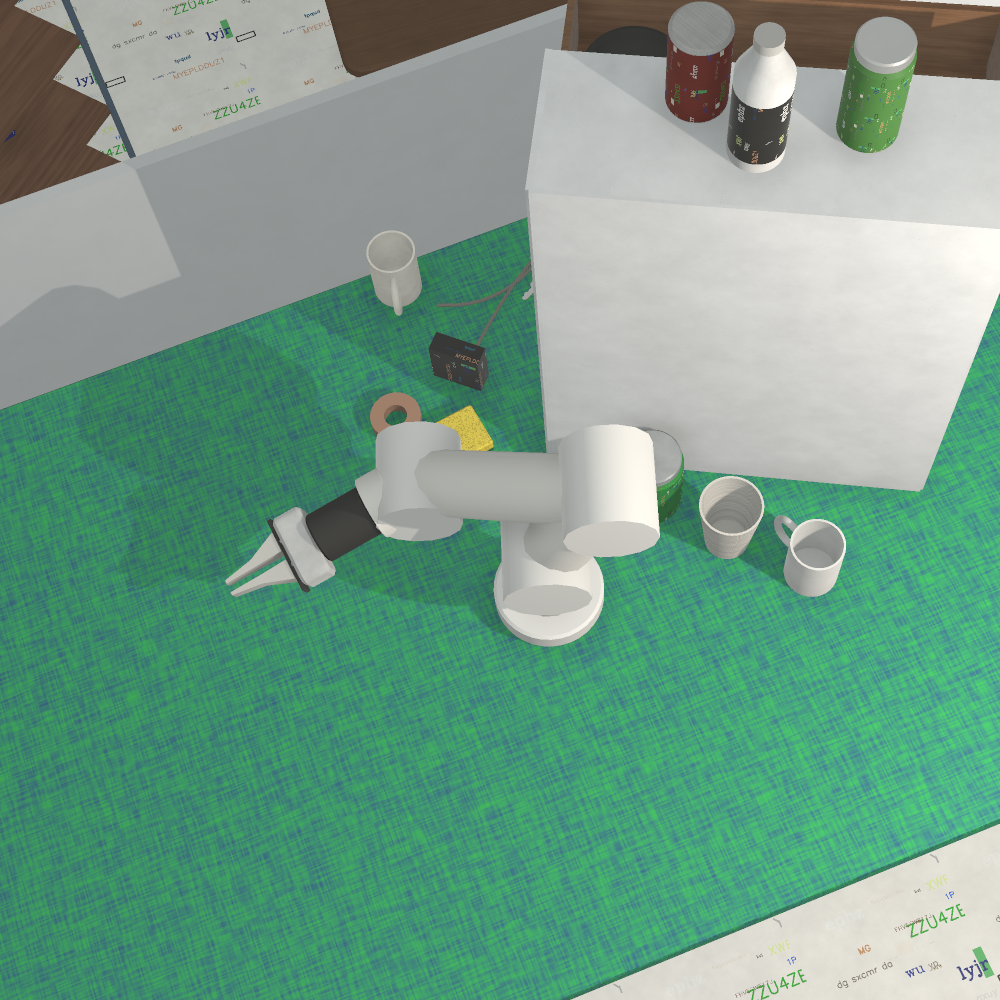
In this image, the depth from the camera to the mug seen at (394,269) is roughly 2.61 m.
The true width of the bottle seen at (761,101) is 0.06 m.
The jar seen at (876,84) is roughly 0.06 m across.
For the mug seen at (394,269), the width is 0.07 m.
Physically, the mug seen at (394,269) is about 0.11 m in length.
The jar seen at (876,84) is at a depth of 1.76 m.
